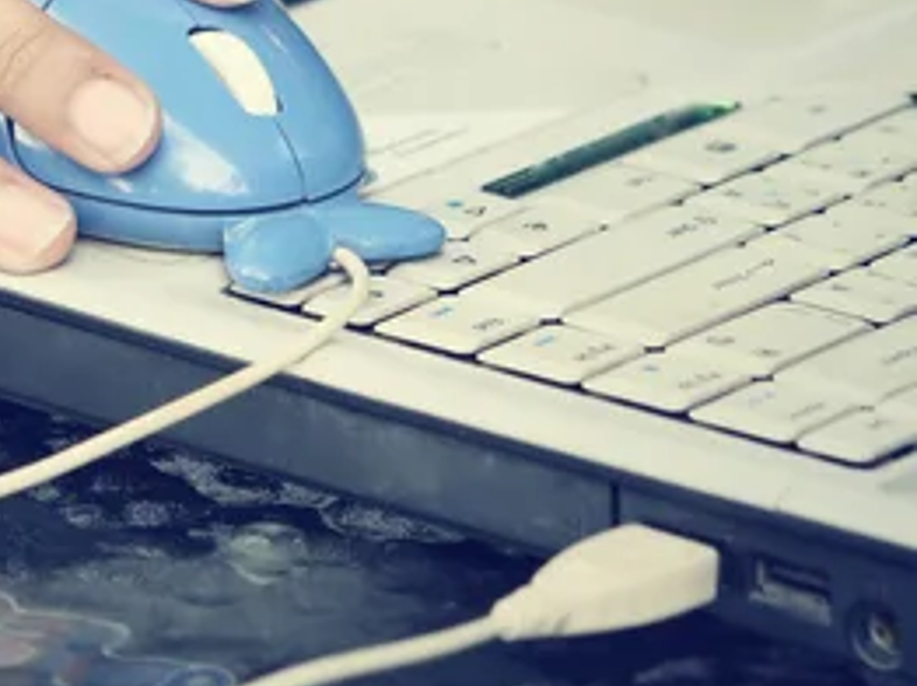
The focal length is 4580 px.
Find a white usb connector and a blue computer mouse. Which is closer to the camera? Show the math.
White usb connector: at (610, 586), depth: about 65.3 cm
Blue computer mouse: at (211, 103), depth: about 74.8 cm
Depths: 65.3 < 74.8
Closer to the camera: white usb connector
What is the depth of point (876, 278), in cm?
71.6
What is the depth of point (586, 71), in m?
0.823
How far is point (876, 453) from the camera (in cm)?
65.7
